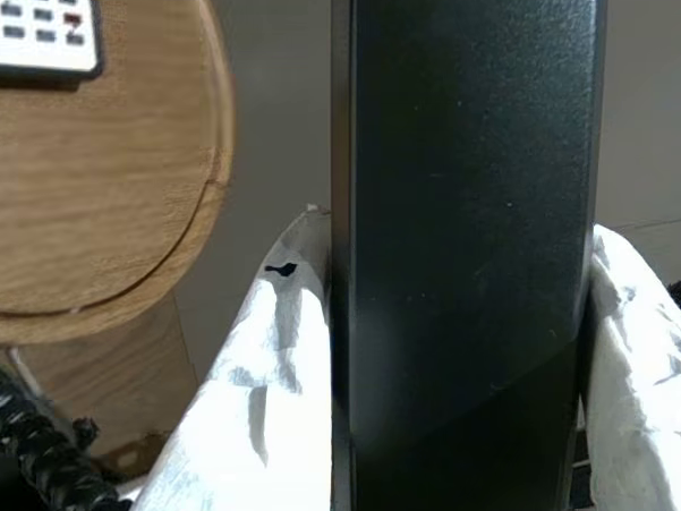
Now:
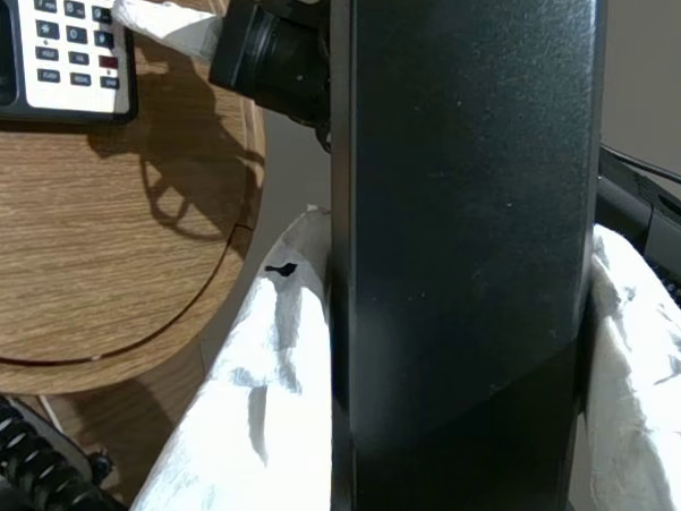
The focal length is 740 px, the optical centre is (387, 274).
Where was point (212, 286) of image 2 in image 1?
[185, 241]
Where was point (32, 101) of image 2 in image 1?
out of view
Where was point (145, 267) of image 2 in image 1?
[119, 223]
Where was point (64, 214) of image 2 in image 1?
[36, 171]
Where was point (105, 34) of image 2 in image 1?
out of view
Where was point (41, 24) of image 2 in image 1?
out of view
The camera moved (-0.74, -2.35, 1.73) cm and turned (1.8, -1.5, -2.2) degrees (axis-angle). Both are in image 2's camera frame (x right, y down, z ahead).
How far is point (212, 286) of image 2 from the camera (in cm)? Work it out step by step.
Match in image 1: (185, 241)
Lens distortion: small
Corrected for the turn = (185, 241) rotated by (-1.8, 1.5, 2.2) degrees = (207, 257)
Disparity in y = 257 - 286 = -29 px
Pixels from centre = 257 - 274 = -17 px
Depth = (focal length × move down - pixels from centre × move ahead) / disparity = (740 × (-2.35) - (-17) × 1.73) / (-29) = (-1739 - (-29.41)) / (-29) = -1709.59 / (-29) = 59.0 cm
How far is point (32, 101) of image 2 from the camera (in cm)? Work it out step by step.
Match in image 1: out of view, so can't triangulate
Depth ≈ 42.7 cm
